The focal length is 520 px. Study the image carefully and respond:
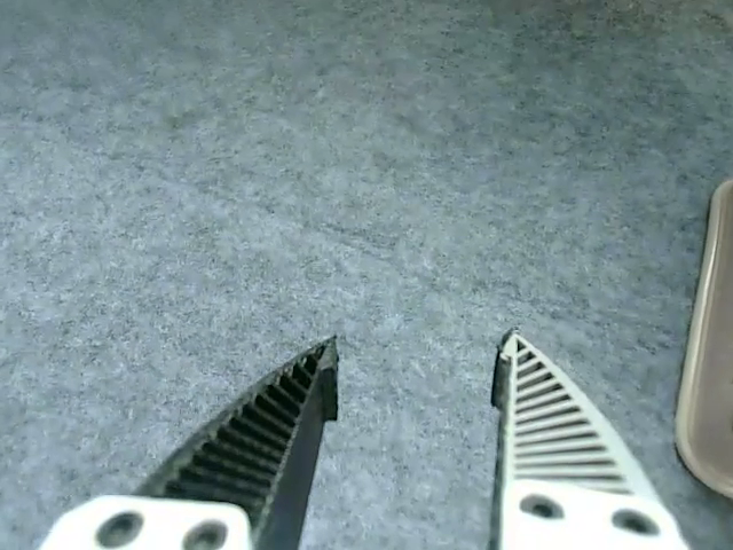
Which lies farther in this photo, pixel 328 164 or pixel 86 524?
pixel 328 164

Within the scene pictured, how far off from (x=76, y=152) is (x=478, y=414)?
9.47 inches

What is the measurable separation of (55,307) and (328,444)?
0.137 metres

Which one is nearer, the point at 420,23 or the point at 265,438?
the point at 265,438

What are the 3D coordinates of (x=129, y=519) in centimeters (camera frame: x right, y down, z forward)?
(-3.4, 3.5, 7.4)

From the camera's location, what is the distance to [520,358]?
0.118 m

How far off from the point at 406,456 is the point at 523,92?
0.198m

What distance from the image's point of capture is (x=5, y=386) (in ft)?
0.699

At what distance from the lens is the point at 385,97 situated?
0.281 metres

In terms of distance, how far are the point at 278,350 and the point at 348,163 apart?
102mm

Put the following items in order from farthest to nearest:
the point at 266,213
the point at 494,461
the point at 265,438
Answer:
the point at 266,213
the point at 494,461
the point at 265,438

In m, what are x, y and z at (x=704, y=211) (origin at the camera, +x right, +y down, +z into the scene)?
(0.153, -0.028, 0.234)

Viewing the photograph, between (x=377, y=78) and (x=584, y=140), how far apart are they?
4.52 inches

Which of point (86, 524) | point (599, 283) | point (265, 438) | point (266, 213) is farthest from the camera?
point (266, 213)

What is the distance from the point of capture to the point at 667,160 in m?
0.249

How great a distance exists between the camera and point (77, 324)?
225mm

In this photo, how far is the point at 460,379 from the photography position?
8.00 inches

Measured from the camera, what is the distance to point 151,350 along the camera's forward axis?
21.7 centimetres

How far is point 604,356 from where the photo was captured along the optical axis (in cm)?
20.4

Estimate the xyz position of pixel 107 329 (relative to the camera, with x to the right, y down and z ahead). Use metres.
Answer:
(-0.111, 0.024, 0.223)

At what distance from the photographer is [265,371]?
0.210m

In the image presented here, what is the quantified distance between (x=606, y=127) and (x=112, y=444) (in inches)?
10.46
